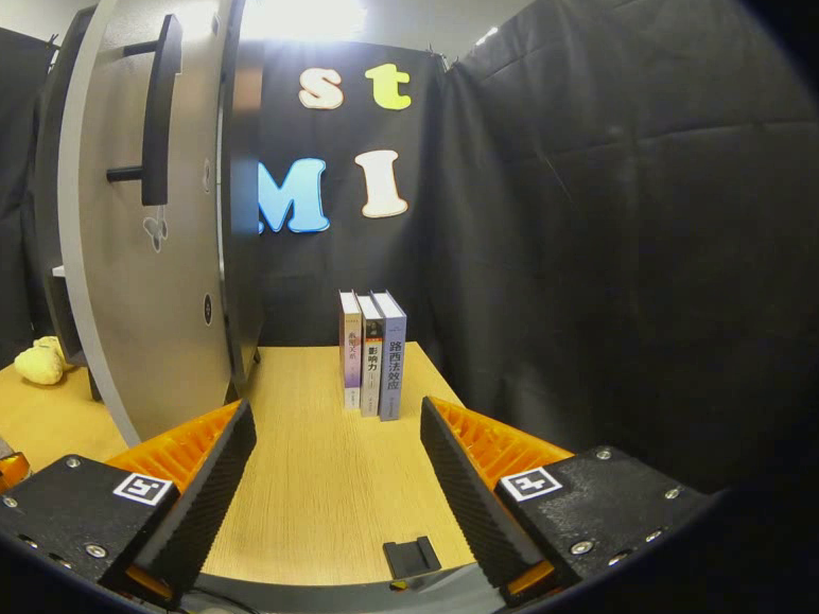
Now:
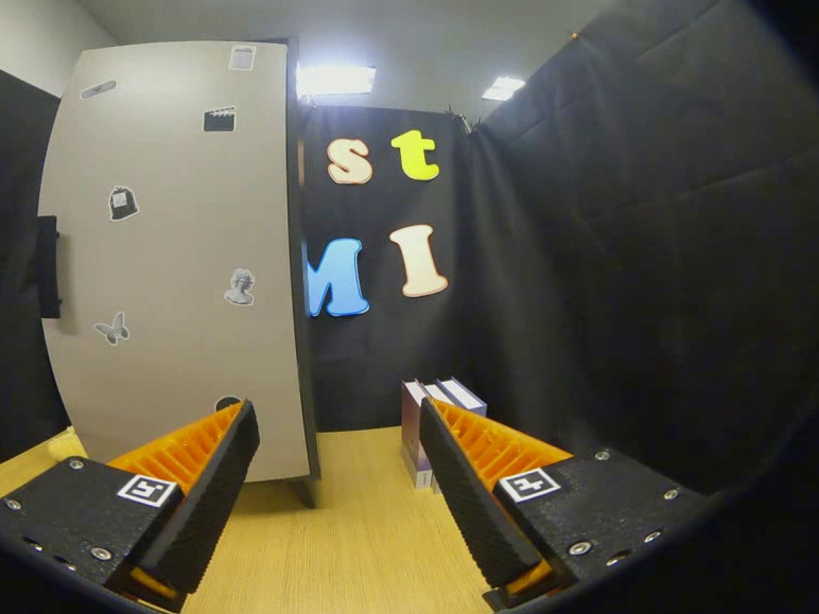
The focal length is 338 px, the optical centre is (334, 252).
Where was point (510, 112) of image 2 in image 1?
[485, 53]
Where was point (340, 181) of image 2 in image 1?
[309, 106]
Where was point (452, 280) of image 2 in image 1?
[413, 204]
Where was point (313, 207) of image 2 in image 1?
[279, 129]
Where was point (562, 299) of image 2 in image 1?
[518, 232]
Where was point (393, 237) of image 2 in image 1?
[358, 159]
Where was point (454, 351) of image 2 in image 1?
[409, 272]
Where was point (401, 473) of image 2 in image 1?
[335, 391]
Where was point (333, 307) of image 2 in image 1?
[294, 223]
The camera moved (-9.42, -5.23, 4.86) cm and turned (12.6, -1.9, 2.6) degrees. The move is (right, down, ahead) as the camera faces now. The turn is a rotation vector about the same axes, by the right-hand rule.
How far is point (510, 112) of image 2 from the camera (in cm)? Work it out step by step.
In image 1: (485, 53)
Lens distortion: too large to triangulate
Depth by eye ≈ 99.8 cm
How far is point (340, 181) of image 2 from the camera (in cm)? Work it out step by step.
In image 1: (309, 106)
Lens distortion: too large to triangulate
Depth by eye ≈ 120.4 cm
